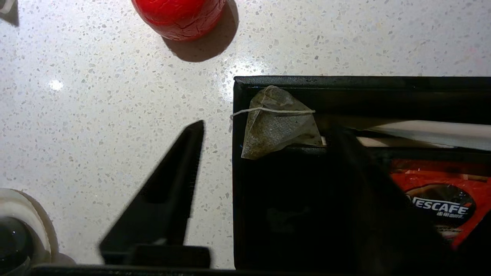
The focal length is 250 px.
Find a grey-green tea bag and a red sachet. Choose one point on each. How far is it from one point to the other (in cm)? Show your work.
Grey-green tea bag: at (278, 126), depth ≈ 12.7 cm
Red sachet: at (437, 199), depth ≈ 15.4 cm
Offset in the image plane ≈ 11.3 cm
Depth offset = 15.4 - 12.7 = 2.7 cm
Straight-line distance = √(offset in the image plane² + depth offset²) = √(11.3² + 2.7²) = 11.6 cm
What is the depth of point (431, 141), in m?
0.148
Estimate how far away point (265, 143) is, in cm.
12.6
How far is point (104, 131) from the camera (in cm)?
24.1
